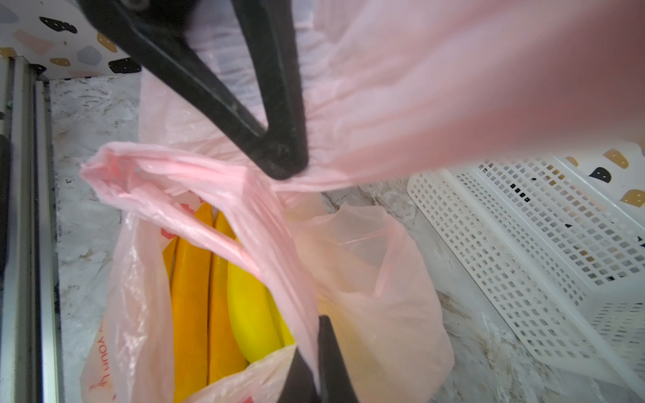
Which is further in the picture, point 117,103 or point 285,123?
point 117,103

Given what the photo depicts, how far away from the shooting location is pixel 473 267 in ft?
1.053

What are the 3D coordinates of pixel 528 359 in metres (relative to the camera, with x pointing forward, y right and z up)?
(0.284, 0.267, -0.188)

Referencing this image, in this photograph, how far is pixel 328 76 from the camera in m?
0.063

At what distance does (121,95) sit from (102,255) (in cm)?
29.8

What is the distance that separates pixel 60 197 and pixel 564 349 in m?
0.606

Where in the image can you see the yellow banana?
(195,285)

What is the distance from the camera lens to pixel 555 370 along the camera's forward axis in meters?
0.283

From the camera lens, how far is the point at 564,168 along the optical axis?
367 millimetres

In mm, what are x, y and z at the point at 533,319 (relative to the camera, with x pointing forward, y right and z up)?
(259, 248, -128)

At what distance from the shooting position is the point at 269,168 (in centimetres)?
7.6

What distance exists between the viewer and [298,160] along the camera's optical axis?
0.070 metres

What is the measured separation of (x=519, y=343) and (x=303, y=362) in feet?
1.221

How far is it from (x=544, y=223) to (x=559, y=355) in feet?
0.758

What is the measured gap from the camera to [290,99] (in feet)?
0.204

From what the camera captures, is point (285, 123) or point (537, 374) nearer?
point (285, 123)

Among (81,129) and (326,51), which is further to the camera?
(81,129)

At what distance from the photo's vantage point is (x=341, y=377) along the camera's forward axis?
64mm
